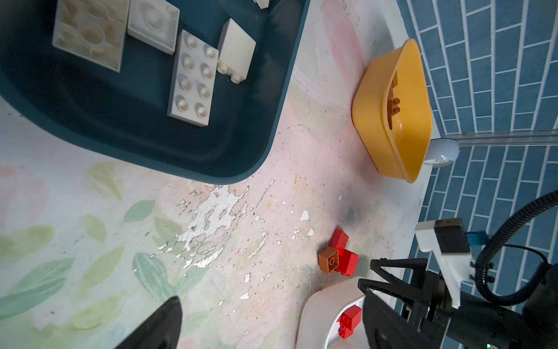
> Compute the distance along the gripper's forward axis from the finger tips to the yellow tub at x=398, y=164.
About 28.9 cm along the axis.
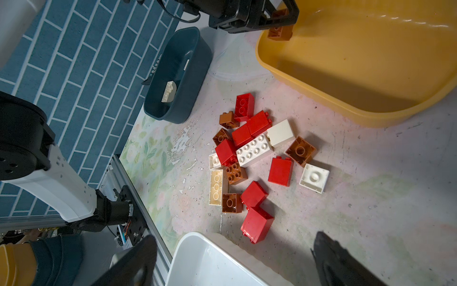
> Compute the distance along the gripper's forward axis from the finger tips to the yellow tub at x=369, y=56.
About 20.8 cm along the axis.
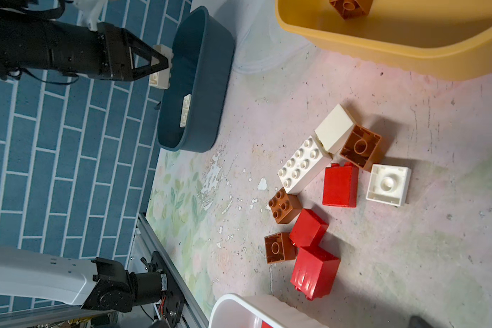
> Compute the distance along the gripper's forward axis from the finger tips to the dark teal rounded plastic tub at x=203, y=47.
About 39.5 cm along the axis.
